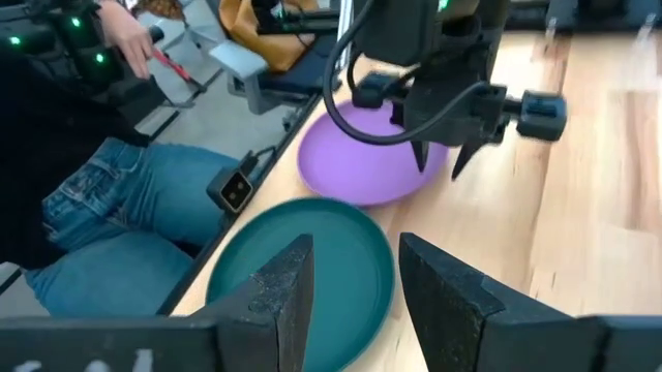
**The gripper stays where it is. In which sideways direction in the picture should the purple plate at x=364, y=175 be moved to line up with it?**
left

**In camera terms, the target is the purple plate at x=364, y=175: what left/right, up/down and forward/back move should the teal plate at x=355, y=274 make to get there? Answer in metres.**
right 0.019; up 0.105; forward 0.086

